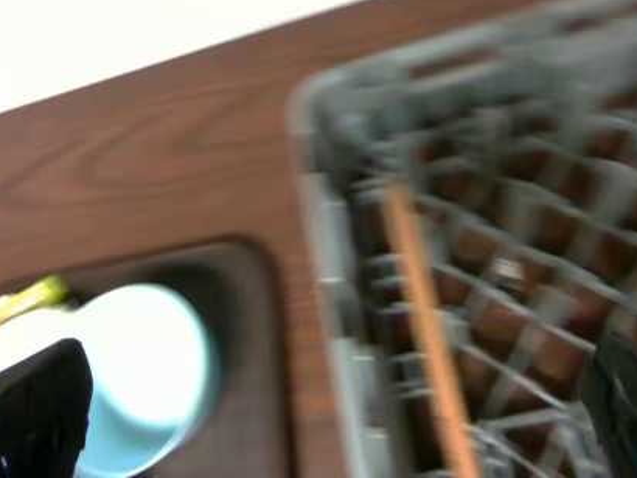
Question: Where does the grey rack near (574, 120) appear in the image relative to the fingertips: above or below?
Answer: above

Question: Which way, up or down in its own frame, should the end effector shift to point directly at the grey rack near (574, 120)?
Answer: down

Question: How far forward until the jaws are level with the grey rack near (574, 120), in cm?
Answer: 27.4

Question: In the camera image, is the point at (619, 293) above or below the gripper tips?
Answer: above

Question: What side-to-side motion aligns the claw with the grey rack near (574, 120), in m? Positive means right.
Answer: 0.170

